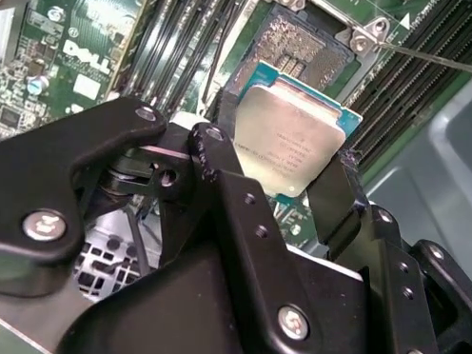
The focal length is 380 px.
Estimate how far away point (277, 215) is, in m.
0.27
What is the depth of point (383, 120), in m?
0.22
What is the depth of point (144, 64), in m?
0.21
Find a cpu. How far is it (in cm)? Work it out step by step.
Position in the image: (286, 136)
Edges: (236, 108), (327, 162)
Size in the image = √((327 − 236)² + (162 − 108)²) = 106 px
Physical size ≈ 4.2 cm
Depth = focal length × physical size / size in the image = 380 × 4.2 / 106 = 15.1 cm
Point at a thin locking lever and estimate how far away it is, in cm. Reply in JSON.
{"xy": [428, 56], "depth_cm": 15.7}
